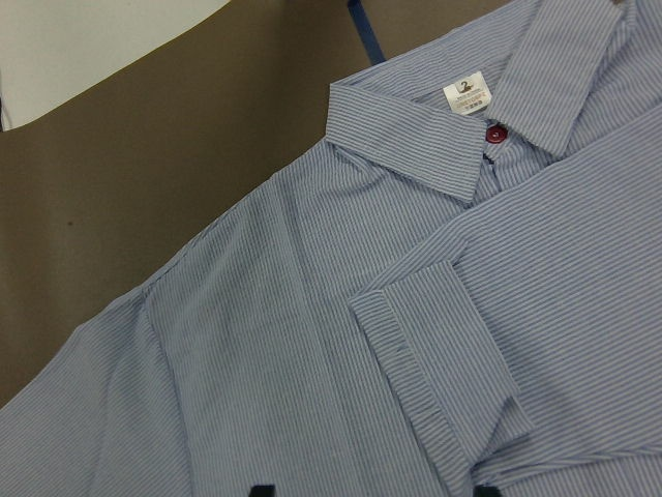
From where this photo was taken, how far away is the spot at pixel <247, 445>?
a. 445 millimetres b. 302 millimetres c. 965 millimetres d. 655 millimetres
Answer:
b
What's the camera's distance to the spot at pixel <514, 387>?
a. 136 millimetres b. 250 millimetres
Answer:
b
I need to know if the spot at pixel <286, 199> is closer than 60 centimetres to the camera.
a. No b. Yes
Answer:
b
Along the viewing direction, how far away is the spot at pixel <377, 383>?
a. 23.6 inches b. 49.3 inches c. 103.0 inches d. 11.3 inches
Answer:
d
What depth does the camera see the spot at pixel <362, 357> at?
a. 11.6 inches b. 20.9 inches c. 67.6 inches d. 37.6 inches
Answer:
a
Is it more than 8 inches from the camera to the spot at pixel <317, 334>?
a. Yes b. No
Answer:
a
